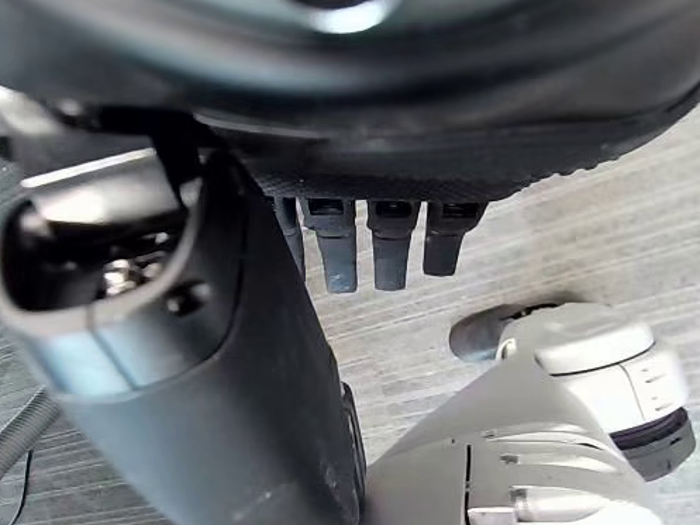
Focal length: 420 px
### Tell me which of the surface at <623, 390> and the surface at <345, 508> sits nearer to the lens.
the surface at <345, 508>

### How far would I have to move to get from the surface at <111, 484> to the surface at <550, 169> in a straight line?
approximately 115.0 cm

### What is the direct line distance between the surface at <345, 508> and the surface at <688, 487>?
approximately 61.6 cm

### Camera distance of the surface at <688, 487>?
approximately 50.0 cm

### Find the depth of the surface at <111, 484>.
approximately 96.4 cm

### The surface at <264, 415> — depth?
approximately 6.6 cm

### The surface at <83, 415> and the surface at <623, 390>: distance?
approximately 32.0 cm

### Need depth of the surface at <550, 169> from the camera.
approximately 7.3 cm

